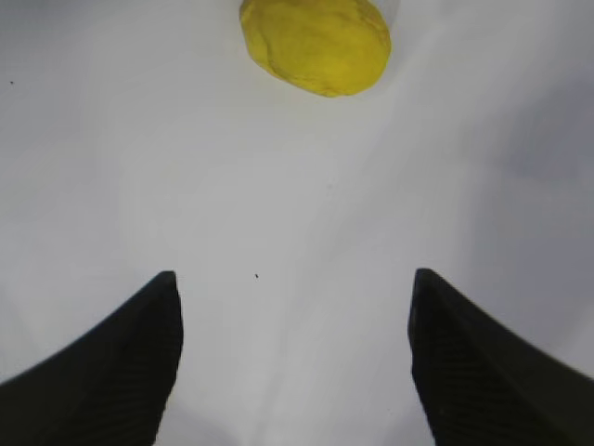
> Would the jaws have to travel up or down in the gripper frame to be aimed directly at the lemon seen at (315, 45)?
up
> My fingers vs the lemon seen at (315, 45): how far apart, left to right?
1.0 cm right
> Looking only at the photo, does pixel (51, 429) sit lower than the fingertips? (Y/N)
Y
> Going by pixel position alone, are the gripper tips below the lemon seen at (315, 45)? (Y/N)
Y
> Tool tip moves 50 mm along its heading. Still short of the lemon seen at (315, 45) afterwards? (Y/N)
Y
